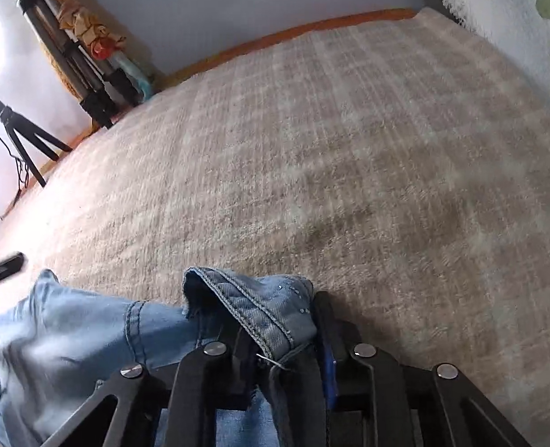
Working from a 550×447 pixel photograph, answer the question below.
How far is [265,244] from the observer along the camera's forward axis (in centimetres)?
17.5

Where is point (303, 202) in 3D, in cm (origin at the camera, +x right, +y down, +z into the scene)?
(1.9, -1.3, 18.1)

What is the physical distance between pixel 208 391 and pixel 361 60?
0.307m

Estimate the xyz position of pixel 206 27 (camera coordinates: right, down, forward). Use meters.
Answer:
(-0.102, -0.282, 0.319)

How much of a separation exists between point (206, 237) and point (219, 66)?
0.272 m

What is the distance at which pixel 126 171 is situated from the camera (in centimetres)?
28.2

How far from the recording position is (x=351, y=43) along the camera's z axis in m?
0.274

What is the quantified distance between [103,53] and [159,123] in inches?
5.82

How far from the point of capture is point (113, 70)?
1.022 feet

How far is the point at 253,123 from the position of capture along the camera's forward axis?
248mm

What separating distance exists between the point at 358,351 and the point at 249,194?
14.5 cm

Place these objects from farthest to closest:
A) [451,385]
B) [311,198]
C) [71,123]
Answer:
[71,123], [311,198], [451,385]

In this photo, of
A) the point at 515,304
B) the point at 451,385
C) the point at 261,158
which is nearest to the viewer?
the point at 451,385

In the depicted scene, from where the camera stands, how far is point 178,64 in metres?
0.364

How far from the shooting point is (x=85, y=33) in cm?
23.8

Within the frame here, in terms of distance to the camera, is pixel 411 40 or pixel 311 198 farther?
pixel 411 40

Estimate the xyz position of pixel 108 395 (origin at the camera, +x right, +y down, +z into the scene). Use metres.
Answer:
(-0.051, 0.052, 0.060)

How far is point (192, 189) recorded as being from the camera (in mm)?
229

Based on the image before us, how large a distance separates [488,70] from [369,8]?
0.691 feet

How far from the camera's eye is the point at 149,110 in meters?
0.343

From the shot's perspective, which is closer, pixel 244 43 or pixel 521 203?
pixel 521 203

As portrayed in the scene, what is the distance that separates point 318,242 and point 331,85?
6.68 inches

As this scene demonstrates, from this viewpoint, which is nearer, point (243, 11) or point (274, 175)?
point (274, 175)
